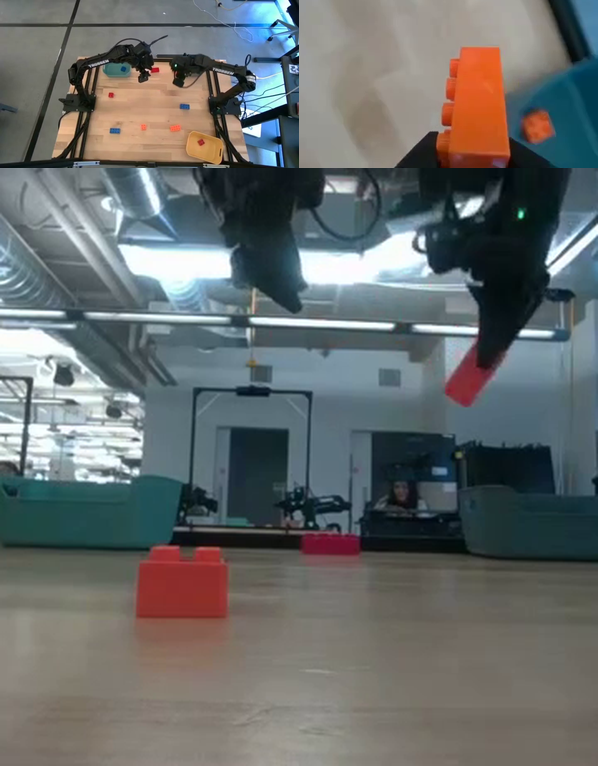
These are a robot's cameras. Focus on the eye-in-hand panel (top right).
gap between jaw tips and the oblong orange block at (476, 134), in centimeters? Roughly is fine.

3

